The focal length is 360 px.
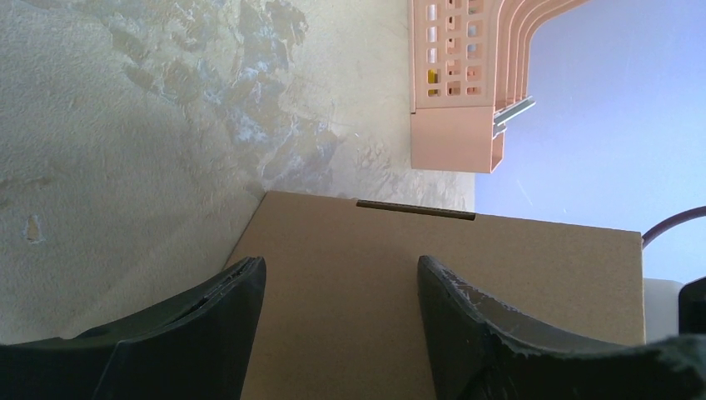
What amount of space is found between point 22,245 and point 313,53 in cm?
18.8

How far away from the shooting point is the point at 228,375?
0.345 feet

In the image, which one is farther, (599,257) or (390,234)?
(390,234)

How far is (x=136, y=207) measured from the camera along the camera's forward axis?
149 mm

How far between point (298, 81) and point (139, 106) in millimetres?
106

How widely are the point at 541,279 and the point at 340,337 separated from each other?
0.271ft

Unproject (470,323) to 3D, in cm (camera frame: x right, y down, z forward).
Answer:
(2.6, 2.8, 8.2)

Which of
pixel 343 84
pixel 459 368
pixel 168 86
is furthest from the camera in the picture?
pixel 343 84

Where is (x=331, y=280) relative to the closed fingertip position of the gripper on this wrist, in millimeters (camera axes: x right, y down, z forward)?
(-5, 11, 17)

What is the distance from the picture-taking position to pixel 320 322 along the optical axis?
154 millimetres

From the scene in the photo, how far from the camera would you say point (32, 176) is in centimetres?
11.8

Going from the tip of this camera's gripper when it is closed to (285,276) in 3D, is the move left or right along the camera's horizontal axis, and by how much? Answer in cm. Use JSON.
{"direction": "left", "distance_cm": 2.7}

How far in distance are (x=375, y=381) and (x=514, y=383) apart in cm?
8.4

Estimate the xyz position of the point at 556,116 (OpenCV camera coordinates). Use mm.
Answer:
(358, -157, 641)

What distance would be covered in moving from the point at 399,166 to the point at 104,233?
0.291 meters

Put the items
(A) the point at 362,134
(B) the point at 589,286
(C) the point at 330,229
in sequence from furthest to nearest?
(A) the point at 362,134 → (C) the point at 330,229 → (B) the point at 589,286

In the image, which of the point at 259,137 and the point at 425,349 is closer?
the point at 425,349

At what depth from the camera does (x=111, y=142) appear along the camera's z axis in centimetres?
13.8

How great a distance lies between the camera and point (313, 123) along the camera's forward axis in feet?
0.816

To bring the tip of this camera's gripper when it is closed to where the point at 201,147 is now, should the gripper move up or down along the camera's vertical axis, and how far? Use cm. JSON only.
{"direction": "up", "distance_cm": 5.2}

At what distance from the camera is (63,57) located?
12.2 centimetres

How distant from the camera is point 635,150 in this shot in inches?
23.69

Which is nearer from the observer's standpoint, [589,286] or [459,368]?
[459,368]

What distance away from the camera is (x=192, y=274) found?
17.6cm

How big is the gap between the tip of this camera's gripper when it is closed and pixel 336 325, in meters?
0.027

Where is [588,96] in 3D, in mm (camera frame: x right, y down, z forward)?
(394, -184, 607)

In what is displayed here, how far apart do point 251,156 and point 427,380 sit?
14.4 centimetres
